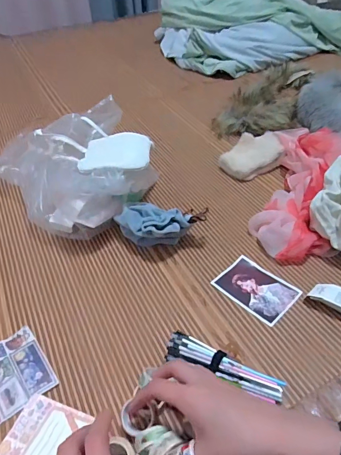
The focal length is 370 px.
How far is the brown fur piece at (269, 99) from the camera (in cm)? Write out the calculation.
Endpoints: (213, 130), (313, 71)
Actual span ≈ 29.9 cm
Apparent span = √((313 - 213)² + (130 - 71)²) = 116 px
Depth = focal length × actual span / apparent span = 370 × 29.9 / 116 = 95.4 cm
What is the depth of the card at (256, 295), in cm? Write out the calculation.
Endpoints: (228, 267), (288, 310)
Actual span ≈ 10.4 cm
Apparent span = √((288 - 228)² + (310 - 267)²) = 74 px
Depth = focal length × actual span / apparent span = 370 × 10.4 / 74 = 52.0 cm
